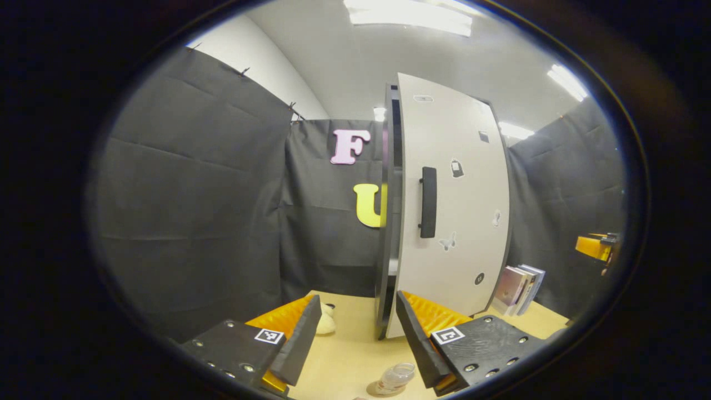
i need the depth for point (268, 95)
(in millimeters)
1027 millimeters
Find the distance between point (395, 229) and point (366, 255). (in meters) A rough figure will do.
0.77 meters
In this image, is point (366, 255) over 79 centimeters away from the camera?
yes
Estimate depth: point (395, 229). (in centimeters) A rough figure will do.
46 centimeters
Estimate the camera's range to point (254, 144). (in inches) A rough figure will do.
40 inches
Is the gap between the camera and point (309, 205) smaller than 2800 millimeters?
yes
